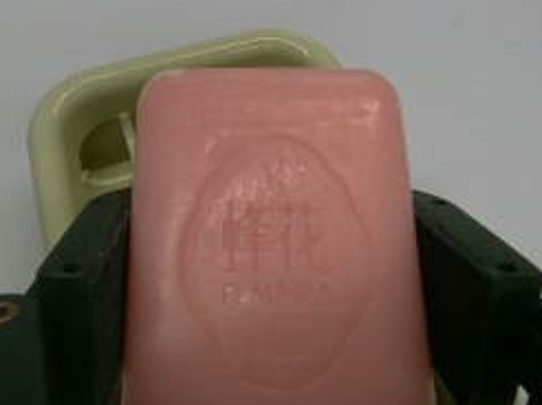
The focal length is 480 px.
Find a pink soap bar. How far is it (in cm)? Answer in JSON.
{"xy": [276, 366], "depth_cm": 7.3}
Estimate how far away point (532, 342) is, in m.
0.07
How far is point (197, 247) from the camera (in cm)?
7.8
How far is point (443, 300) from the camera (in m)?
0.08
